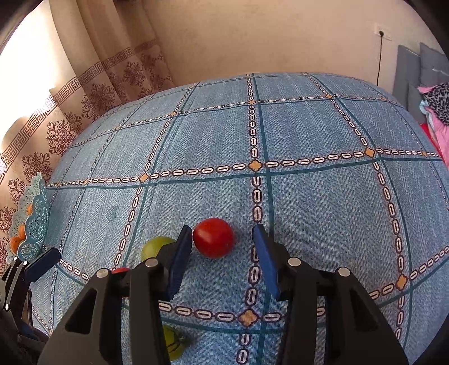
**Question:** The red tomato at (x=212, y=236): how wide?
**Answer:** about 28 millimetres

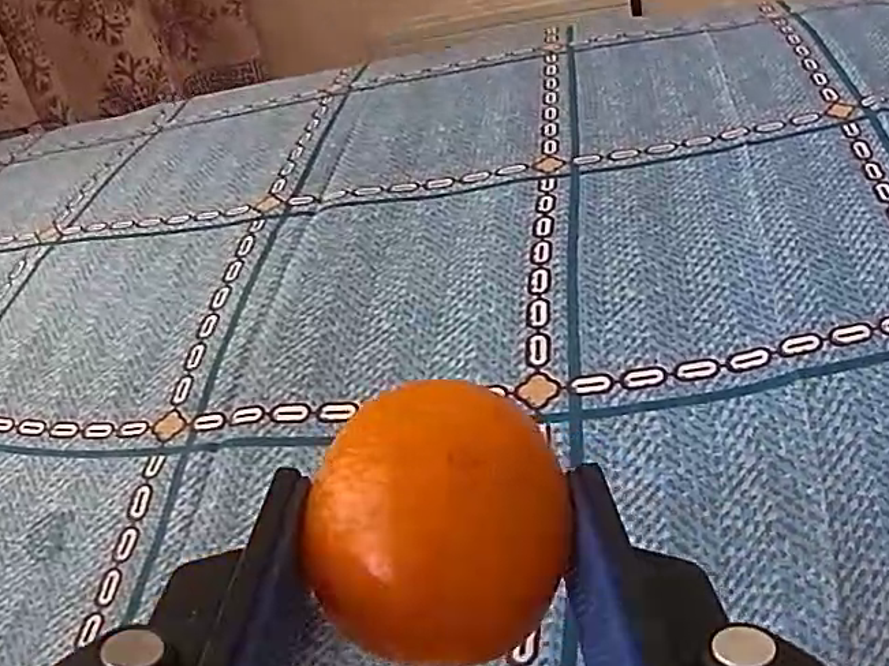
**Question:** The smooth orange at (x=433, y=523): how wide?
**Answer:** about 35 millimetres

